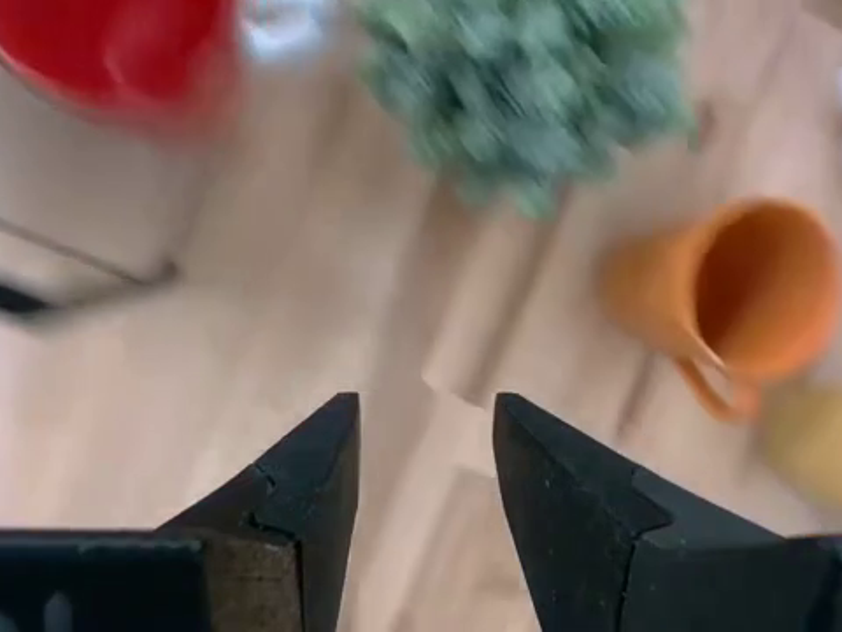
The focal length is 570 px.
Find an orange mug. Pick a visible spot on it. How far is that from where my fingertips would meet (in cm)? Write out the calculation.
Where the fingertips would meet: at (435, 420), depth ≈ 11.0 cm
Orange mug: at (723, 287), depth ≈ 35.1 cm
Ahead = object depth - fingertip depth = 35.1 - 11.0 = 24.1 cm
Right of the fingertips ≈ 20.2 cm
Down from the fingertips ≈ -4.0 cm
Total distance = √(ahead² + right² + down²) = √(24.1² + 20.2² + (-4.0)²) = 31.7 cm
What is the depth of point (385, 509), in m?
0.357
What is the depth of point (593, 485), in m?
0.070
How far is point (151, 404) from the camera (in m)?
0.331
